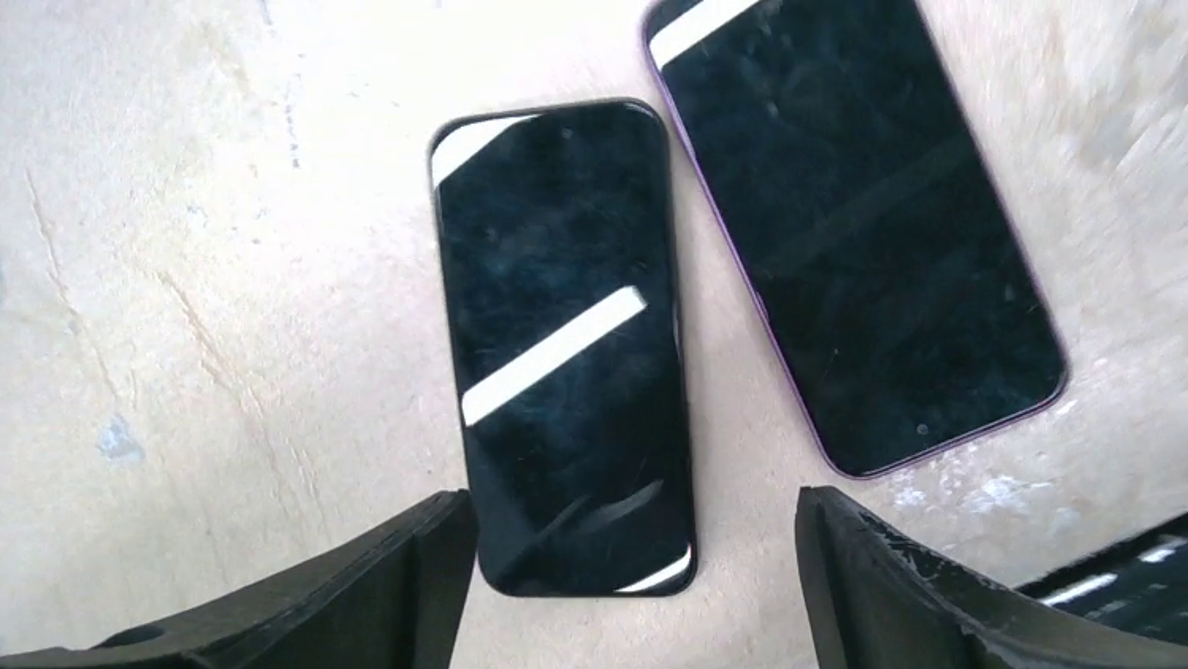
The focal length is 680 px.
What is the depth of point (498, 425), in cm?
20.9
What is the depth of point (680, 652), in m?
0.22
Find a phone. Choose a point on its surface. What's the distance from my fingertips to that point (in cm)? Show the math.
Where the fingertips would meet: at (638, 502), depth ≈ 14.8 cm
Phone: at (829, 143), depth ≈ 18.4 cm
Forward = object depth − fingertip depth = 18.4 − 14.8 = 3.6 cm
Right of the fingertips ≈ 5.0 cm
Down from the fingertips ≈ -9.1 cm
Distance = √(forward² + right² + down²) = √(3.6² + 5.0² + (-9.1)²) = 11.0 cm
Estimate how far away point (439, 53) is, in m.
0.20
